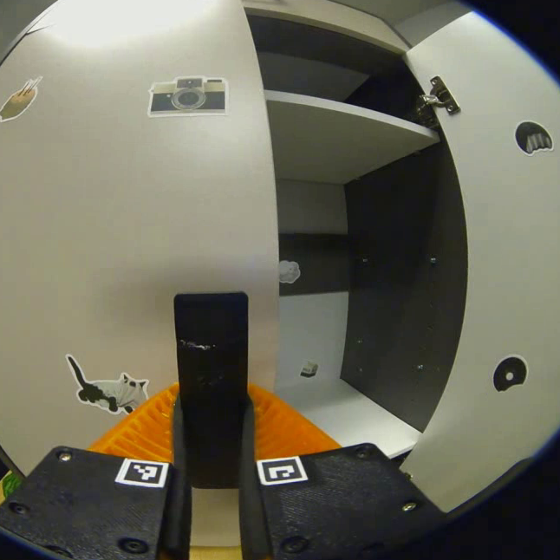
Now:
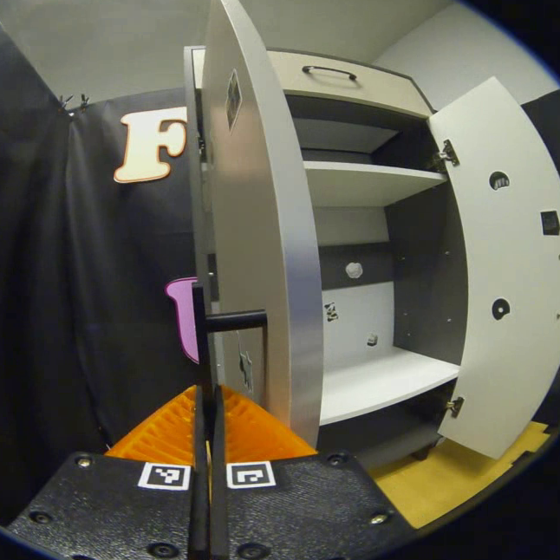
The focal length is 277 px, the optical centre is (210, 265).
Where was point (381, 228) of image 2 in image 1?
[338, 214]
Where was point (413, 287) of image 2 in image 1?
[376, 304]
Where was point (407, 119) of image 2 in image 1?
[378, 54]
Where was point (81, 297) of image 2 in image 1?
out of view
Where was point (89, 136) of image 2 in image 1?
hidden
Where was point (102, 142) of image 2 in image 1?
hidden
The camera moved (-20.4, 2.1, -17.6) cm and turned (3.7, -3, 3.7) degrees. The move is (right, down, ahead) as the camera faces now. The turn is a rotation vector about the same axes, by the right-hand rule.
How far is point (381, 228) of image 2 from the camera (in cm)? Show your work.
Match in image 1: (338, 214)
Lens distortion: too large to triangulate
Depth by eye ≈ 63.6 cm
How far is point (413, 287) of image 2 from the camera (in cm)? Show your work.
Match in image 1: (376, 304)
Lens distortion: too large to triangulate
Depth by eye ≈ 55.1 cm
